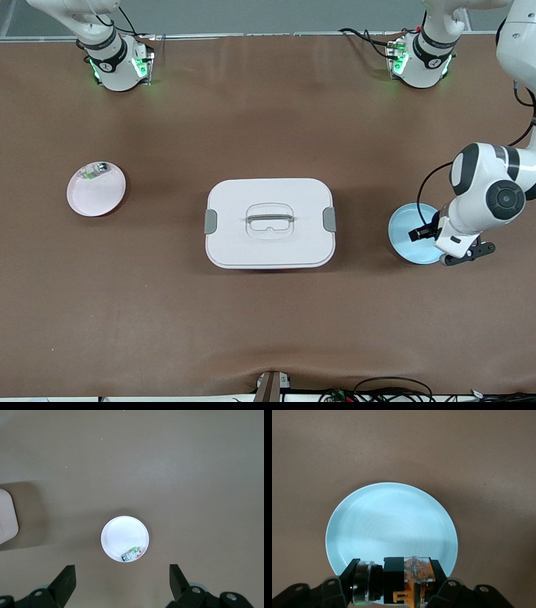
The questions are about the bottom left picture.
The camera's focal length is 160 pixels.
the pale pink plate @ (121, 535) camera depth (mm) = 623
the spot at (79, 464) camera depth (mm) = 589
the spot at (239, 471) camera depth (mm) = 590
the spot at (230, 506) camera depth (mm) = 608
